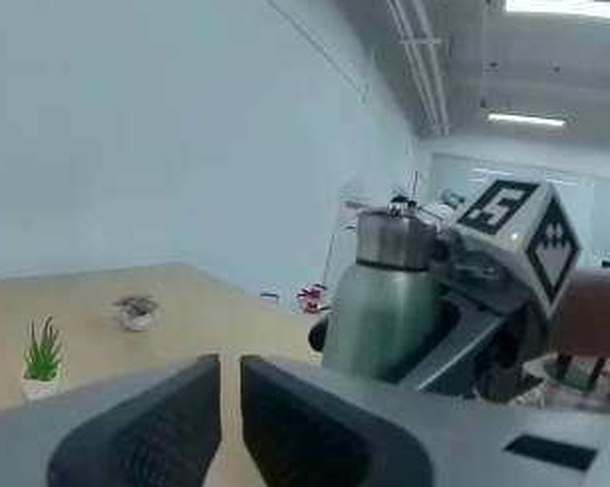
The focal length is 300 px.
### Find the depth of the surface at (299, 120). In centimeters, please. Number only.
188.3

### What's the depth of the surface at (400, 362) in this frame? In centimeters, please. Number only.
18.8

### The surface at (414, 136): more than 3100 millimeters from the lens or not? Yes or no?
Yes.

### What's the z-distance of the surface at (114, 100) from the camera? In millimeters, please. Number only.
800

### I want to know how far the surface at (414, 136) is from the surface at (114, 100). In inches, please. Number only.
214.8

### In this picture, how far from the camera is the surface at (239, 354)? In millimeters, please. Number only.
649

